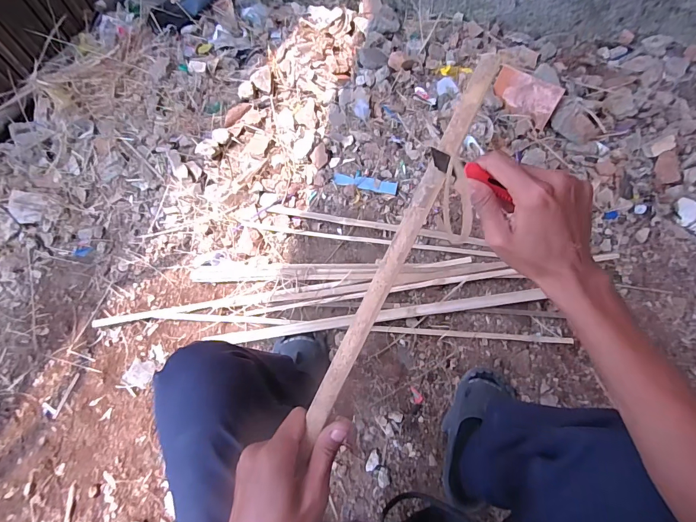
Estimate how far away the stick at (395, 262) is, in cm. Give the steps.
Endpoints: (494, 52), (307, 440)
Physical size ≈ 39.0 cm
Apparent size = √((494 − 307)² + (440 − 52)²) = 431 px
Focal length ≈ 380 px
Distance = focal length × physical size / apparent size = 380 × 39.0 / 431 = 34.4 cm
